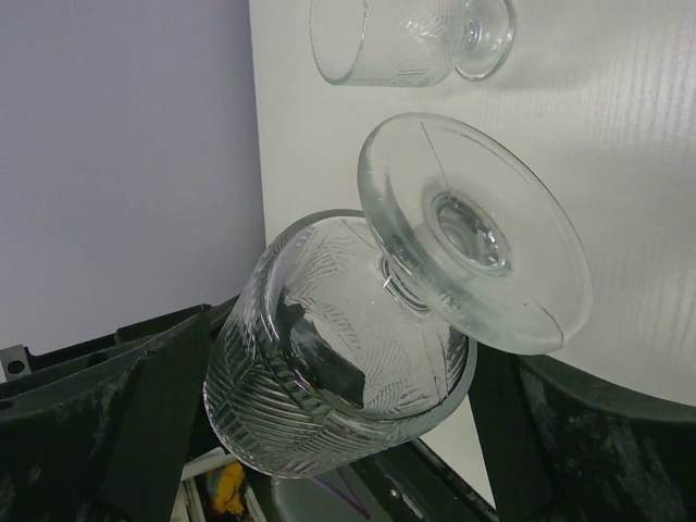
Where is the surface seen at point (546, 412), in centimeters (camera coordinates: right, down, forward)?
(3.7, 2.8, 8.1)

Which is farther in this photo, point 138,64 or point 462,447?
point 138,64

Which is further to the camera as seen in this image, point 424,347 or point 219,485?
point 219,485

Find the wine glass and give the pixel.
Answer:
(338,371)

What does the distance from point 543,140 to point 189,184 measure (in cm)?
62.4

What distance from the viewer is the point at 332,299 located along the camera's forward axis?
0.401ft

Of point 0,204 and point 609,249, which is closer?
point 609,249

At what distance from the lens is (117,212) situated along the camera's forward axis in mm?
696

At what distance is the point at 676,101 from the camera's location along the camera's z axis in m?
0.199

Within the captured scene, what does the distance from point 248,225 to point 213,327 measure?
68.9 centimetres

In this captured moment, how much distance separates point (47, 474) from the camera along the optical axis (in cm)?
6.8

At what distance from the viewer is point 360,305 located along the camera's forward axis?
12.3cm

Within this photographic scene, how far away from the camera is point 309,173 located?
1.858 feet

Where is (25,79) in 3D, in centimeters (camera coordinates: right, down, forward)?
(-45.6, -25.7, 59.1)

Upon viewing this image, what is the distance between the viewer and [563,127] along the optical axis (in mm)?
249

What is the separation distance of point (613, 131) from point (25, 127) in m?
0.727

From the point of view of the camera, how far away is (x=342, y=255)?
0.128m

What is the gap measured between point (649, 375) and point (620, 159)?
119mm
